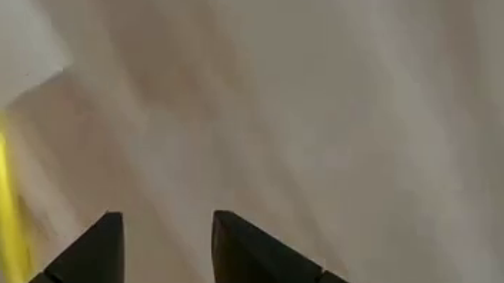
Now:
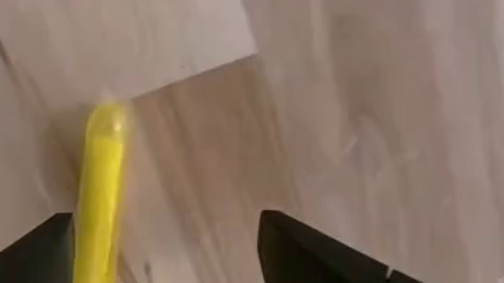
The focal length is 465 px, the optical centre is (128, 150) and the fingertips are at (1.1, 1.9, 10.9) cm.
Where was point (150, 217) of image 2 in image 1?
[36, 180]
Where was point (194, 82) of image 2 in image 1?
[39, 94]
